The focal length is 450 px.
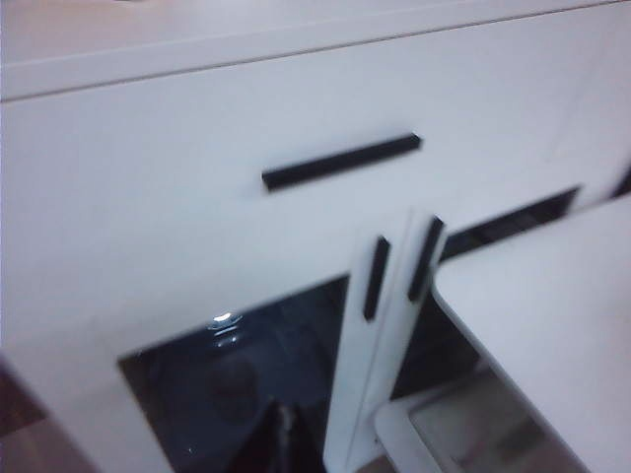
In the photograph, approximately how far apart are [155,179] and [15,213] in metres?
0.090

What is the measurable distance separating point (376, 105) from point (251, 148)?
0.363ft

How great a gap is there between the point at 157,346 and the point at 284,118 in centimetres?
28.0

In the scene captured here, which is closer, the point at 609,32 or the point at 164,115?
the point at 164,115

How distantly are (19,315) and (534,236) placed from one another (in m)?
0.617

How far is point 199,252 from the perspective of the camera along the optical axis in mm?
397

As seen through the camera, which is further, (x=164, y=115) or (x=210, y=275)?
(x=210, y=275)

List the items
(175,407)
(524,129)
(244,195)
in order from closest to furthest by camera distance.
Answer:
1. (244,195)
2. (524,129)
3. (175,407)

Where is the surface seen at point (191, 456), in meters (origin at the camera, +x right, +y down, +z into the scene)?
(-0.213, 0.354, 0.725)

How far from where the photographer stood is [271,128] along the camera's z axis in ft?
1.125

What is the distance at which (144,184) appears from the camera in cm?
32.7

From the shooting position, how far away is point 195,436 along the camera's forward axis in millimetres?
690

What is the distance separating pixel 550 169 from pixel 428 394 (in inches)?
20.20

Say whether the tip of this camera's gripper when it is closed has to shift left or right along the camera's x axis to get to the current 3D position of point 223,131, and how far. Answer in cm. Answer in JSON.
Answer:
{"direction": "left", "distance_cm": 6.4}

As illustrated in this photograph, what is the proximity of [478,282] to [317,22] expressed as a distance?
391 millimetres

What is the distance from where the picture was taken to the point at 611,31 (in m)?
0.439

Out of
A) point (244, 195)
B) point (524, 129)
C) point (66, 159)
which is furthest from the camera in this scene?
point (524, 129)

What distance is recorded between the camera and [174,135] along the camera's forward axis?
0.311 m

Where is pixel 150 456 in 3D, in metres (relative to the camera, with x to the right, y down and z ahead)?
(-0.232, 0.293, 0.601)

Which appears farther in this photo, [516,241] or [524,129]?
[516,241]

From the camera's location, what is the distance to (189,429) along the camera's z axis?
66.8 cm

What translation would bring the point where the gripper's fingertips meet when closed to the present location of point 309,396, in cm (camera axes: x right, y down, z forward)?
(-1.6, 23.7, 67.8)

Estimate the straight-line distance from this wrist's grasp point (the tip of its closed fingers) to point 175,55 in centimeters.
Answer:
25.2

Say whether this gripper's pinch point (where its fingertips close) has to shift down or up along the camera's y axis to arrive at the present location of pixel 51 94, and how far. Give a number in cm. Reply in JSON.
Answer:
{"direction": "up", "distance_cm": 12.2}

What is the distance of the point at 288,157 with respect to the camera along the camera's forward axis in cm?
36.8

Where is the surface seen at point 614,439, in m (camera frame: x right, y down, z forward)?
(0.284, 0.197, 0.437)

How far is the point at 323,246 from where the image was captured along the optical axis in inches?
18.55
